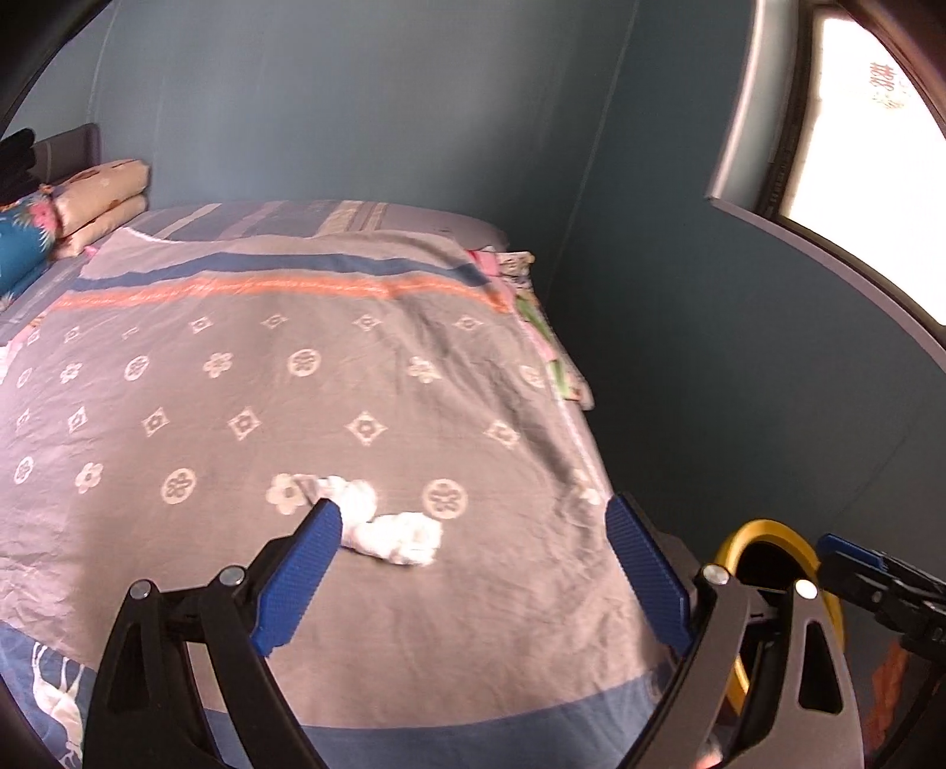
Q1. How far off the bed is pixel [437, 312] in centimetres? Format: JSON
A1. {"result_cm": 3.5}

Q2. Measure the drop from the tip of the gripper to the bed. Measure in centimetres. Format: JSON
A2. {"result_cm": 19.8}

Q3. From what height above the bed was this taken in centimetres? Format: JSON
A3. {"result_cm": 30.8}

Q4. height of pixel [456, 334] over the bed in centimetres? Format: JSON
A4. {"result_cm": 3.1}

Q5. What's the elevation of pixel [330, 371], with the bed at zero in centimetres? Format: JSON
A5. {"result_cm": 1.8}

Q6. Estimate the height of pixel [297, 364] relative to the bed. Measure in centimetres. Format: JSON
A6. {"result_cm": 2.0}

